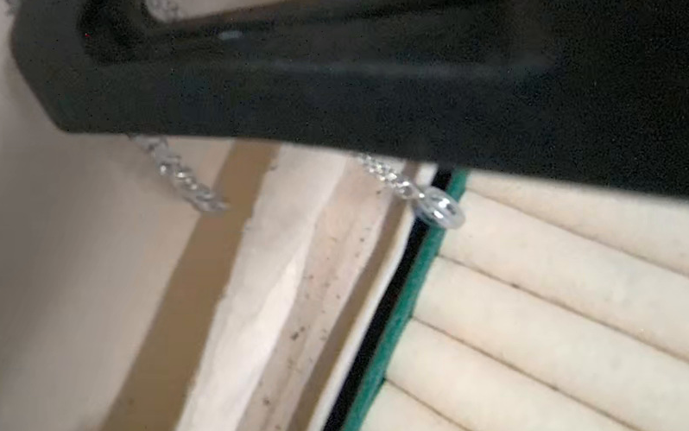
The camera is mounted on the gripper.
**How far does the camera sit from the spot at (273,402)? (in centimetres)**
12.8 cm

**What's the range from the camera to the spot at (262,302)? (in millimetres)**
117 mm

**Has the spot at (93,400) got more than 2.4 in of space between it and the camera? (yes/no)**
yes

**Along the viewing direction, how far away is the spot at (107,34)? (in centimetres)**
6.7 cm

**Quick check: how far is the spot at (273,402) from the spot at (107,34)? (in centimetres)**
8.6 cm

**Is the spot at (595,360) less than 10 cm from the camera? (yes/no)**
no

